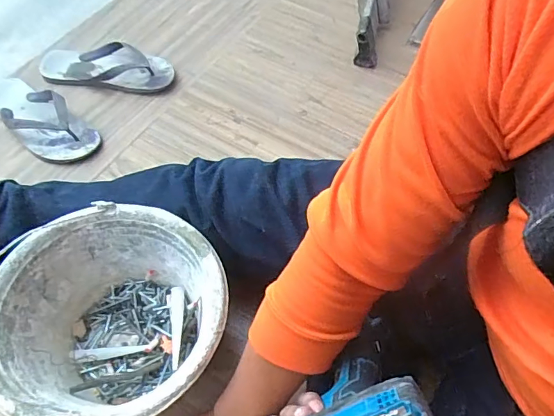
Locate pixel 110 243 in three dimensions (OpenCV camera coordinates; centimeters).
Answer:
(-20.7, 4.4, 55.3)

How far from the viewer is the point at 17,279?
492 mm

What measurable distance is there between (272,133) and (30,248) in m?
0.430

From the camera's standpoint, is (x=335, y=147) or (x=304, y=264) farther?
(x=335, y=147)

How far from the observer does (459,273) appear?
452 millimetres

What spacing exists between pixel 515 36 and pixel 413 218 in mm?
134

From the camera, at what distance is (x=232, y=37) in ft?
3.019

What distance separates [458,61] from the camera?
0.253 metres

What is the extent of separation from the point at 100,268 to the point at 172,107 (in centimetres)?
35.3

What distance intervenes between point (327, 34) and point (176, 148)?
41.7cm

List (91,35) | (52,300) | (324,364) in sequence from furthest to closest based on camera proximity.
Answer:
(91,35)
(52,300)
(324,364)

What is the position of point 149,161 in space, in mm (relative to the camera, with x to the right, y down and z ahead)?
(-212, -77, 747)

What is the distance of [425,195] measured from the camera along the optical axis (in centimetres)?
30.7

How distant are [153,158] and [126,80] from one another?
0.175 metres

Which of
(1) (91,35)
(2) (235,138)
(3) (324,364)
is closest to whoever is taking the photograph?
(3) (324,364)

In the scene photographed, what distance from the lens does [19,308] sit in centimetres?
49.0

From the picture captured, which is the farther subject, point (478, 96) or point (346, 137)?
point (346, 137)

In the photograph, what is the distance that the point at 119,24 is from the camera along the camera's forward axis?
2.971ft

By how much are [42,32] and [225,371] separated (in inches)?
29.57

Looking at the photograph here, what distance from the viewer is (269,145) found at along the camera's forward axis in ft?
2.547

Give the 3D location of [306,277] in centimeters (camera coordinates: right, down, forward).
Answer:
(2.6, 6.0, 38.0)

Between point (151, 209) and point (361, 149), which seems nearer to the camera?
point (361, 149)

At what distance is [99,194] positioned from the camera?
1.984 feet
